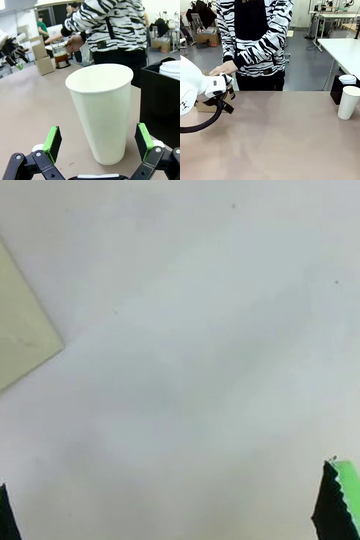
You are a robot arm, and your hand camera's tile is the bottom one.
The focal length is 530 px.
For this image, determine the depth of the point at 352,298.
23.7 cm
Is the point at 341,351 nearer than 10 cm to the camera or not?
no
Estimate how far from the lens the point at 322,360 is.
23.7 cm
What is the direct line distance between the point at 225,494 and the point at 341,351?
8.4 cm
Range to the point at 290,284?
23.9 cm
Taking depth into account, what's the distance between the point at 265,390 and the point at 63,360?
9.5 cm
